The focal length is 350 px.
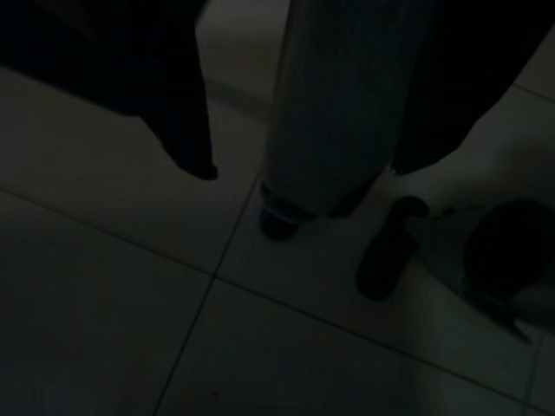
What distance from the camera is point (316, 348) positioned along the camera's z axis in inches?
19.64

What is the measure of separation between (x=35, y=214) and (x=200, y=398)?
1.227ft

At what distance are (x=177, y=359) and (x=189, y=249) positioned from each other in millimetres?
162

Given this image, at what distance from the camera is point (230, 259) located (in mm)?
522

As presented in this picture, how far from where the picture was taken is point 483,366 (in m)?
0.50

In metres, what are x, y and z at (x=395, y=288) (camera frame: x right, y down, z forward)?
(0.176, 0.110, 0.507)

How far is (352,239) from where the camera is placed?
520 mm

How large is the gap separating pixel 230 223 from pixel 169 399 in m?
0.27

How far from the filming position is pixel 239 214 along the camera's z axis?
53.2cm

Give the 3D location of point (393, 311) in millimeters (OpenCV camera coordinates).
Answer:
(171, 144, 504)

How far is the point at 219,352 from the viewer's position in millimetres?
502

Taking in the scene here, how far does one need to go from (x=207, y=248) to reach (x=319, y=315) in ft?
0.64

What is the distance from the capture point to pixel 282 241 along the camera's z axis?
0.52 metres

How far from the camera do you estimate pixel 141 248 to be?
523 mm
